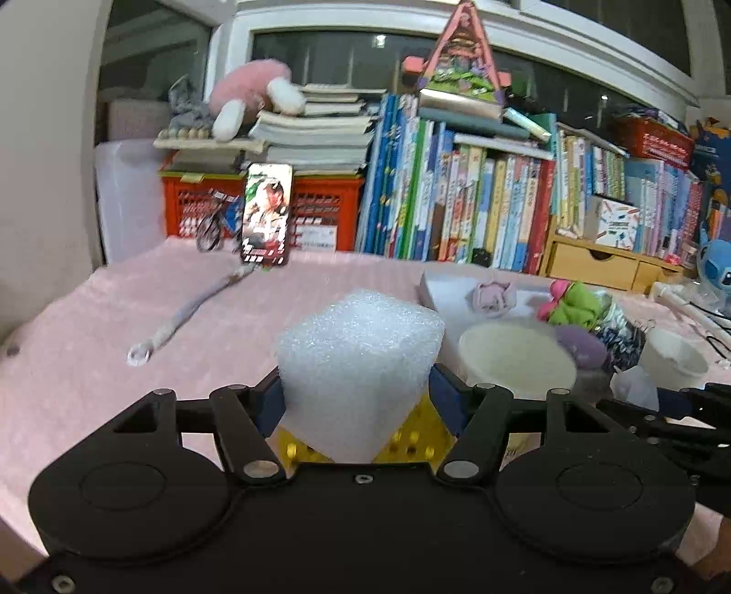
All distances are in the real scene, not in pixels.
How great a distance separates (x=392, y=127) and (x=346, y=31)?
0.401 metres

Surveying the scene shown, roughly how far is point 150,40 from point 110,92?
149 millimetres

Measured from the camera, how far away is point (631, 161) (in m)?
0.587

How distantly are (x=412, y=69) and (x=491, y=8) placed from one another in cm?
28.0

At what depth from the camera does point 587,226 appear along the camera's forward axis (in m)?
0.606

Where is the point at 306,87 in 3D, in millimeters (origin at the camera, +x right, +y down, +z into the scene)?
(-101, -356, 525)

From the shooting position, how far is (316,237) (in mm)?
580

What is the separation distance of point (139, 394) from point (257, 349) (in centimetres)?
12.2

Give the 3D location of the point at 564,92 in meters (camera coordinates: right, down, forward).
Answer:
(0.550, -0.536, 0.700)

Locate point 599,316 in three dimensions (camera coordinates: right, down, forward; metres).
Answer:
(0.291, 0.035, 0.348)

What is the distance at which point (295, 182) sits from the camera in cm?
53.1

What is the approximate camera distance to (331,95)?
516 millimetres

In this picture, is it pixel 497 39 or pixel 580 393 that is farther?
pixel 497 39

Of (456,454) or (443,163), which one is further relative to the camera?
(443,163)

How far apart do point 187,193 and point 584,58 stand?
3.169 feet

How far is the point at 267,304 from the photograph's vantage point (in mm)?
399

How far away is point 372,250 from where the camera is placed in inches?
24.18

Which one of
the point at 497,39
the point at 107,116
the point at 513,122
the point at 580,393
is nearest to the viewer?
the point at 580,393

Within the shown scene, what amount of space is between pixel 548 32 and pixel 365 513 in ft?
3.029

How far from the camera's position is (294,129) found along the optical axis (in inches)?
19.90

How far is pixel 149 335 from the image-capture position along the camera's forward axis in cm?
30.3

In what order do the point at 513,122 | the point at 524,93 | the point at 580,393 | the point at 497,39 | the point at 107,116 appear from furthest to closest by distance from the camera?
the point at 524,93 → the point at 497,39 → the point at 513,122 → the point at 107,116 → the point at 580,393

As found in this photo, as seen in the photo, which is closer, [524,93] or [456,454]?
[456,454]
